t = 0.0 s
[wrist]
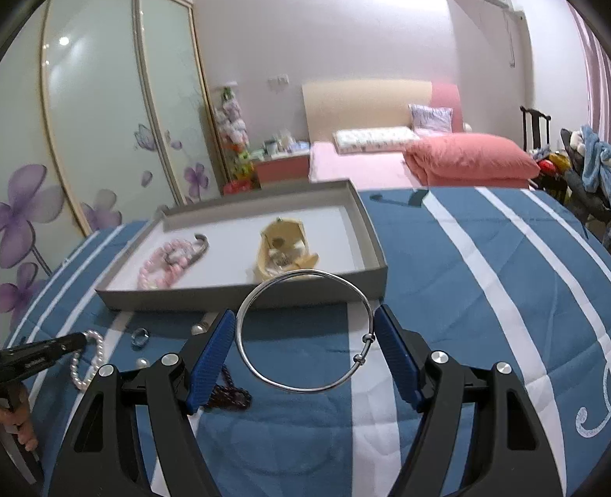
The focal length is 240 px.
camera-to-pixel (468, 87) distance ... 1.521 meters.
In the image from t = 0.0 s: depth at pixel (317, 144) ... 1.941 meters.
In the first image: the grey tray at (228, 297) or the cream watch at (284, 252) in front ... The grey tray.
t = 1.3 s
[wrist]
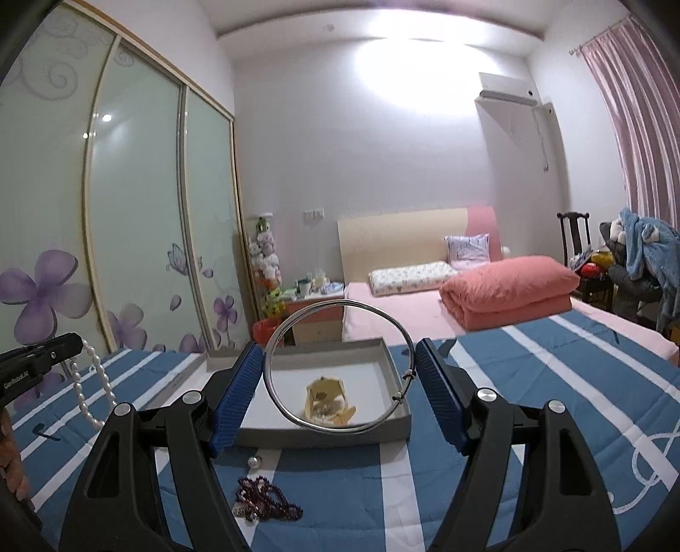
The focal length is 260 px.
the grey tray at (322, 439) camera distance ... 0.224 meters.
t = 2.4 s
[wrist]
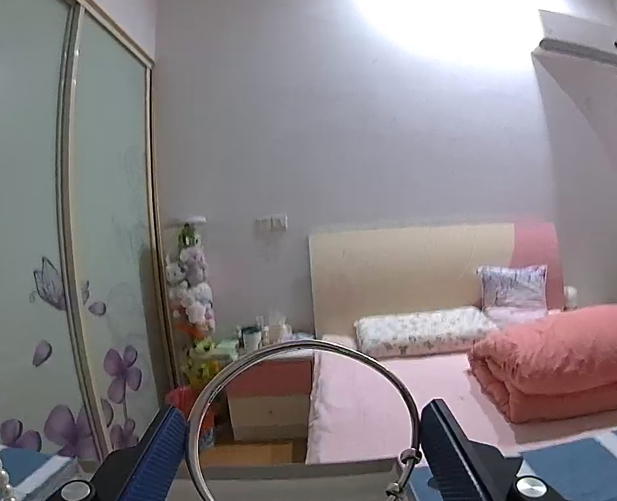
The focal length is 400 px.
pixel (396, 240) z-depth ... 2.148 meters.
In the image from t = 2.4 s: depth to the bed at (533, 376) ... 0.930 meters.
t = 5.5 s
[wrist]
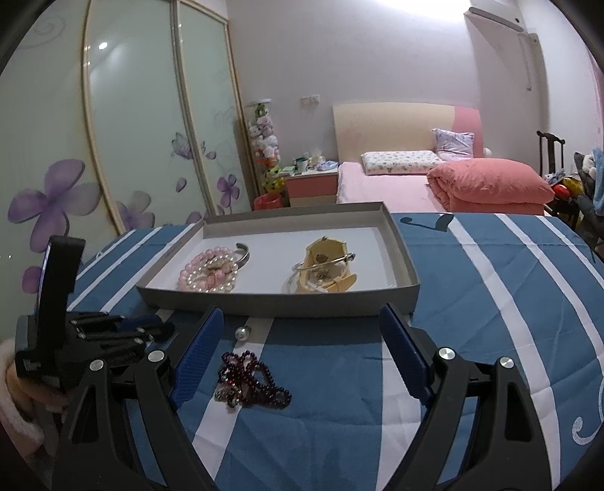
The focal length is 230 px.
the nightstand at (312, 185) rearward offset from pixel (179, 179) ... 0.638 meters.
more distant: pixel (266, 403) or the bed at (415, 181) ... The bed at (415, 181).
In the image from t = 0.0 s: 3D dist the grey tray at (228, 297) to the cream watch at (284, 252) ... 0.085 meters.
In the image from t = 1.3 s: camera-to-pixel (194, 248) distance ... 1.498 meters.
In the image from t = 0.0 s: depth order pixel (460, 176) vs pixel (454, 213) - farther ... Pixel (460, 176).
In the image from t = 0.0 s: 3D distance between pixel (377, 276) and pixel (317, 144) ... 1.985 meters.
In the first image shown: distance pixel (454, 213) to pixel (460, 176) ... 0.828 meters.
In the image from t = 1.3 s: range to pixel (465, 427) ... 0.064 meters.
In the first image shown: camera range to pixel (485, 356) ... 0.126 meters.
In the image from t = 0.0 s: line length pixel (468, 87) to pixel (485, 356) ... 2.598 meters.
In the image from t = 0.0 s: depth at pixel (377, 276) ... 0.179 meters.
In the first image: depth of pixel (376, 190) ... 0.374 meters.
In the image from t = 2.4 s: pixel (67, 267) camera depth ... 1.399 meters.
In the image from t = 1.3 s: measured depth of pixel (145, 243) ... 1.088 meters.
